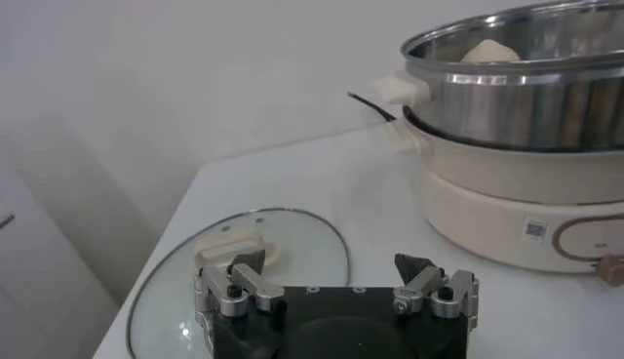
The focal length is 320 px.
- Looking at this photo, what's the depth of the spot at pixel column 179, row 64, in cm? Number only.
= 65.5
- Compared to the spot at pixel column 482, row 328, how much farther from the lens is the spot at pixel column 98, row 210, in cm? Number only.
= 51.6
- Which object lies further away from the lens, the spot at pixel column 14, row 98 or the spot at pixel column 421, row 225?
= spot at pixel column 14, row 98
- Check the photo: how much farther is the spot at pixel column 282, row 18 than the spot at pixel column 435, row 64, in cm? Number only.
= 33.2
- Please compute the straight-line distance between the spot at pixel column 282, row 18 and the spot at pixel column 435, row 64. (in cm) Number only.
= 43.0
